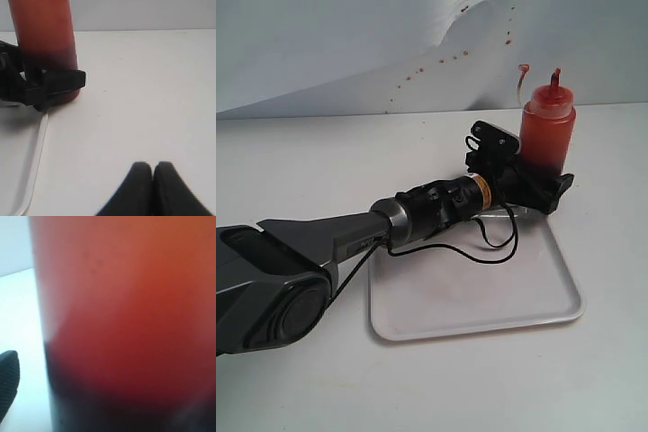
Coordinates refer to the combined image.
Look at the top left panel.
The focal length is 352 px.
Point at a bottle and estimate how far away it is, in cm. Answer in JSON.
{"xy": [44, 14], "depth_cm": 42.6}
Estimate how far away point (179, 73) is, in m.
0.557
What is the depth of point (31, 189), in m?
0.344
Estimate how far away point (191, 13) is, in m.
0.689
